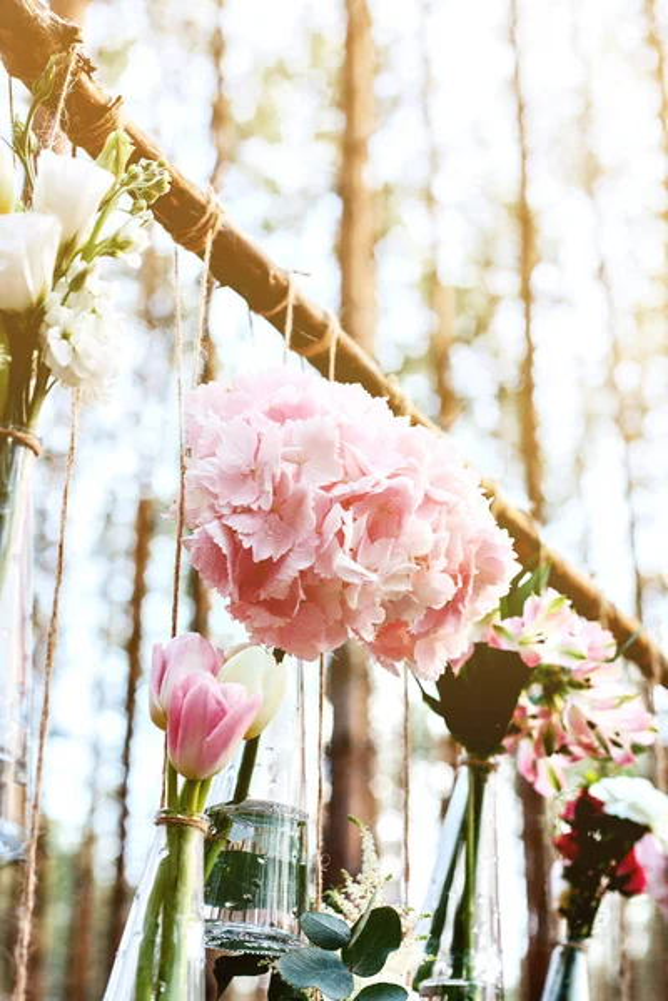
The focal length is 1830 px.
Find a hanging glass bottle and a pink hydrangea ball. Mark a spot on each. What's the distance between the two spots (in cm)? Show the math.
Hanging glass bottle: at (261, 838), depth ≈ 99.6 cm
Pink hydrangea ball: at (339, 523), depth ≈ 96.5 cm
Offset across the image ≈ 17.8 cm
Depth offset = 99.6 - 96.5 = 3.1 cm
Total distance = sqrt(offset across the image^2 + depth offset^2) = sqrt(17.8^2 + 3.1^2) = 18.1 cm
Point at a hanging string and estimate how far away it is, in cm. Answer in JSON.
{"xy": [182, 437], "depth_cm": 104.0}
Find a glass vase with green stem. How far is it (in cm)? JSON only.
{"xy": [468, 831], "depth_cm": 121.7}
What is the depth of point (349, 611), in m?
0.978
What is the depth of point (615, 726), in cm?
132.2
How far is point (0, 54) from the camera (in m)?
1.029
